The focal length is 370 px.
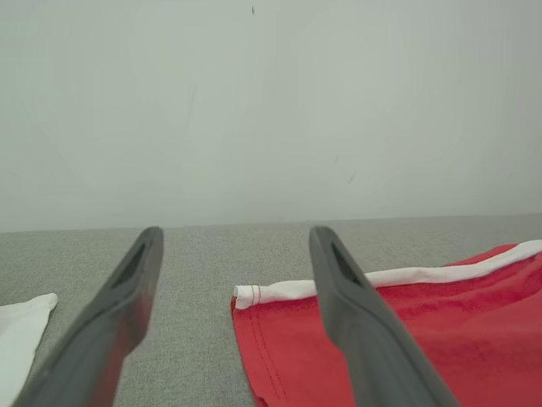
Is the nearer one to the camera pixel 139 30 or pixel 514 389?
pixel 514 389

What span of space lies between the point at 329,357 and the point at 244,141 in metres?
0.383

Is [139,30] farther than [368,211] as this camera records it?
No

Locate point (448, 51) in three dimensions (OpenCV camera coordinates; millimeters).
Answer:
(266, -230, 581)

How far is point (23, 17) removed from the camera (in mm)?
430

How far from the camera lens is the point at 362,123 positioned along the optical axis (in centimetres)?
59.5

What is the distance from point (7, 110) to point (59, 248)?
25.1 cm

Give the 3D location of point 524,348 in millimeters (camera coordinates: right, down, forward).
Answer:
(153, 88, 237)

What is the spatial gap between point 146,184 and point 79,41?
216 millimetres

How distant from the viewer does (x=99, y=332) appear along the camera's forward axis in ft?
0.221

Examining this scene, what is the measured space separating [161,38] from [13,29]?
0.189 meters

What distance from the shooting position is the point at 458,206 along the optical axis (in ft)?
2.296

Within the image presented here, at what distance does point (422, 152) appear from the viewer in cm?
64.0

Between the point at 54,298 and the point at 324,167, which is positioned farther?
the point at 324,167

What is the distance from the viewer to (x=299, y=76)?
543 millimetres

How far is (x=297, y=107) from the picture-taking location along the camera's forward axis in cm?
56.0

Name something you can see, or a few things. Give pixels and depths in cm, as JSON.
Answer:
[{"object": "garment", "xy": [467, 349], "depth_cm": 23.5}]

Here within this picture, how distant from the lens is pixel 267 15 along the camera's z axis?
19.73 inches
